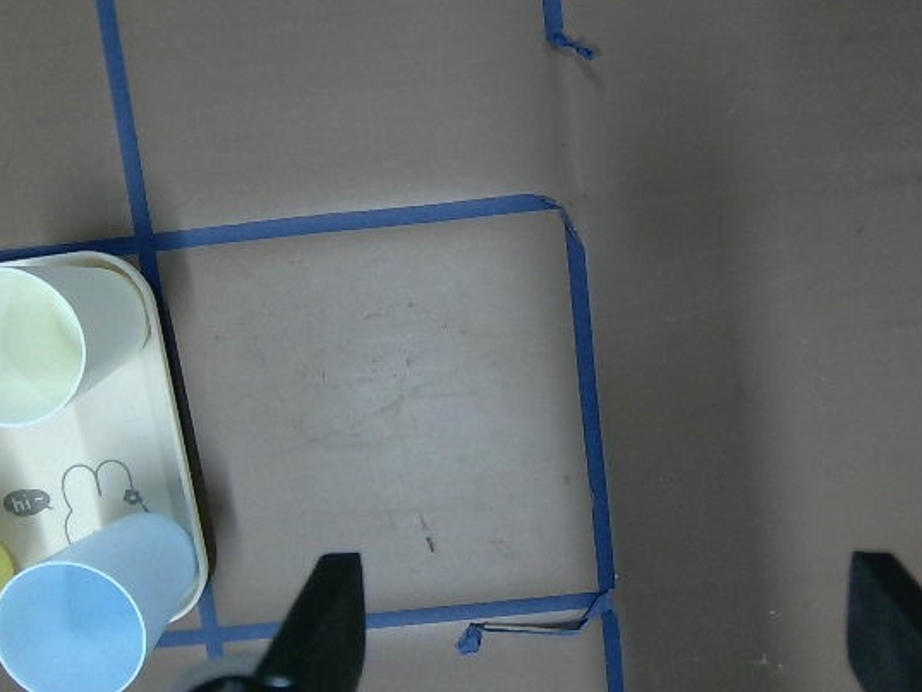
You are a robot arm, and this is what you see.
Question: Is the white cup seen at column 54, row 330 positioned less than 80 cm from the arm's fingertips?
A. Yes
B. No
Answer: A.

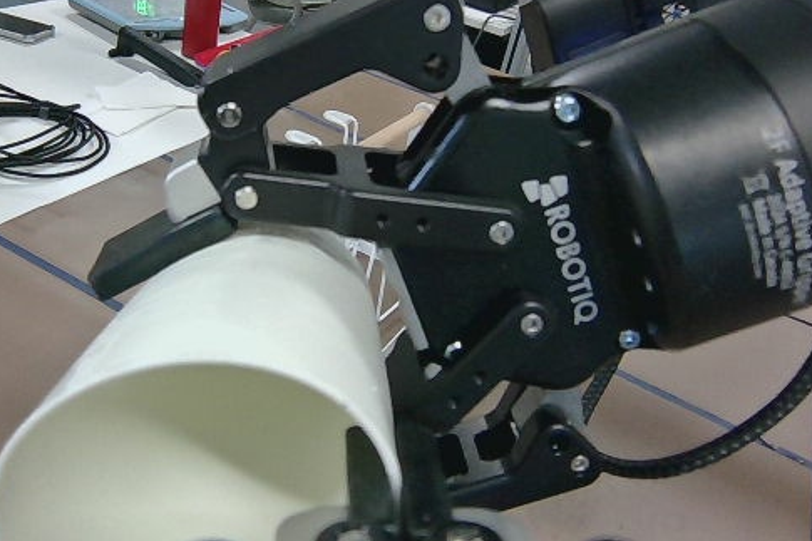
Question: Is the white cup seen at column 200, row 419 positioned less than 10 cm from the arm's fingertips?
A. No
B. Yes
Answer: B.

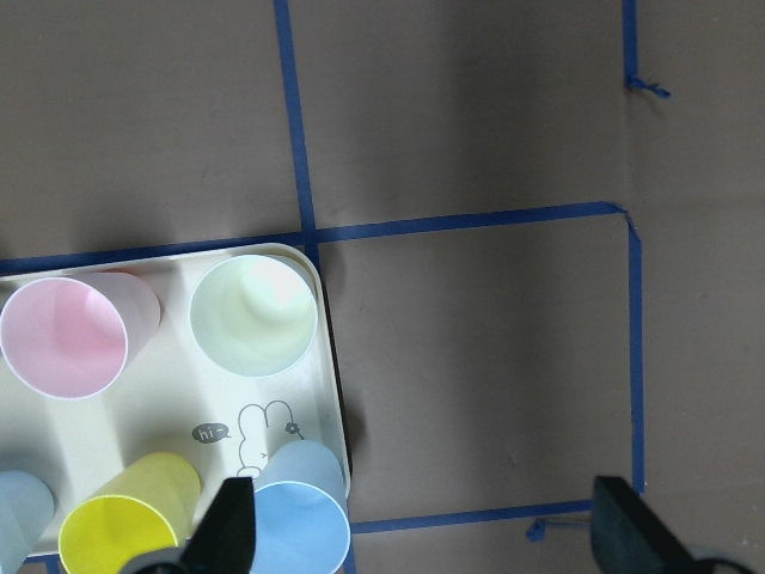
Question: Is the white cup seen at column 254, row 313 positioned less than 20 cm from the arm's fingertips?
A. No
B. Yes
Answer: A.

